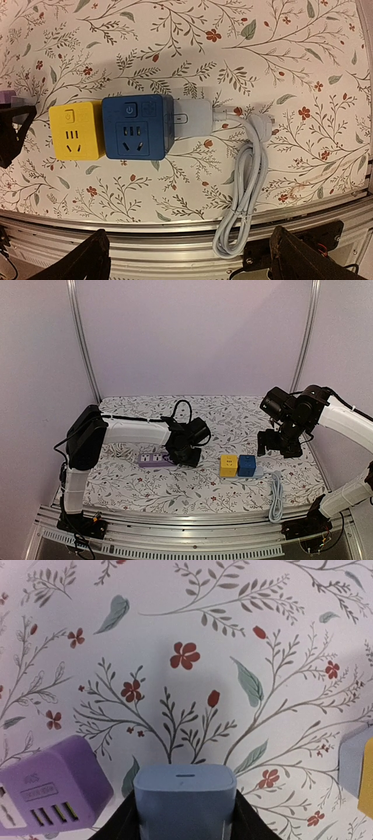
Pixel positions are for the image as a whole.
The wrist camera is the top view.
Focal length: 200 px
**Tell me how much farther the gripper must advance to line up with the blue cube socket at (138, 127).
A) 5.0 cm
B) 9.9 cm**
B) 9.9 cm

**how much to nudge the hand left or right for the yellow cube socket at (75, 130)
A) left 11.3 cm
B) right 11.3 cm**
A) left 11.3 cm

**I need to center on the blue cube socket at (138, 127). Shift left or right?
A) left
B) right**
A) left

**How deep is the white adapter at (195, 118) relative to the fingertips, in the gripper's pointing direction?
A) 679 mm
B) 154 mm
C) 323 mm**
B) 154 mm

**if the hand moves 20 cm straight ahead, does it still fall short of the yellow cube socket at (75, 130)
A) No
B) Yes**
A) No

